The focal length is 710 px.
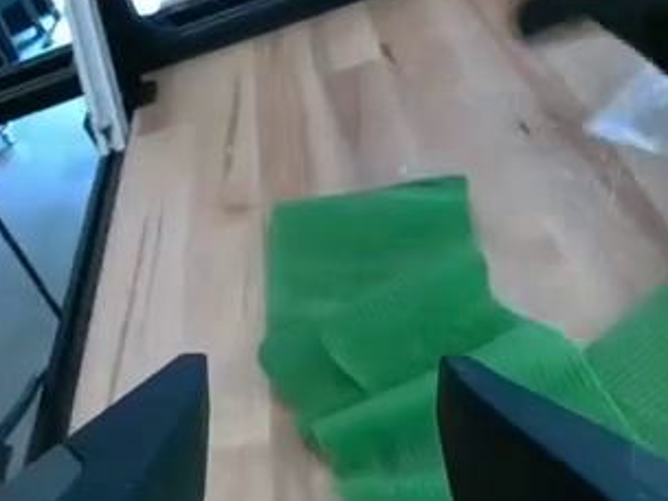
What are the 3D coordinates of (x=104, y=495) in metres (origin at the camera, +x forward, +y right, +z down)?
(0.062, -0.021, 0.022)

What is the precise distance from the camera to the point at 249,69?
51.4cm

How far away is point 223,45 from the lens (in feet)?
1.818

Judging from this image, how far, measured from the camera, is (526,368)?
26.6 cm

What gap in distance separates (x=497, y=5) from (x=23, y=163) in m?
1.895

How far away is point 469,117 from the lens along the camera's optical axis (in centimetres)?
39.7

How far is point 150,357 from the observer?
329 millimetres

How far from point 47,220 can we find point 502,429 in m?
1.858

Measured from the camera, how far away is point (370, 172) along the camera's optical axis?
386 millimetres

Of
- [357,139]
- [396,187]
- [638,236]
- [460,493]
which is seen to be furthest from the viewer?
[357,139]

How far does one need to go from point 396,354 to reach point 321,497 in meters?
0.060

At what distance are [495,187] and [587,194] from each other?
41mm

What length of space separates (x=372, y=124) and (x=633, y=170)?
14.6 cm

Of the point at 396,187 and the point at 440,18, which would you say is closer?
the point at 396,187

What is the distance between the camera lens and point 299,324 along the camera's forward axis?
11.85 inches

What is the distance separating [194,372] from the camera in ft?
0.317

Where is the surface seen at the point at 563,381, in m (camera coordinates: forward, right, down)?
(0.260, 0.081, 0.047)

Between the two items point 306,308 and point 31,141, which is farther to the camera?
point 31,141

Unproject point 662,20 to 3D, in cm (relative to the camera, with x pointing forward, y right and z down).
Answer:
(31.0, 13.5, -9.5)

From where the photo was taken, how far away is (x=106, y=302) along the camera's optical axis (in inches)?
14.45

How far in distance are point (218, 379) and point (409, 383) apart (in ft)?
0.297

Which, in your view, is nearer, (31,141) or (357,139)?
(357,139)

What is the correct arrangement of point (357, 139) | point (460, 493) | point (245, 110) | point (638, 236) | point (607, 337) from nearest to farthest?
point (460, 493), point (607, 337), point (638, 236), point (357, 139), point (245, 110)
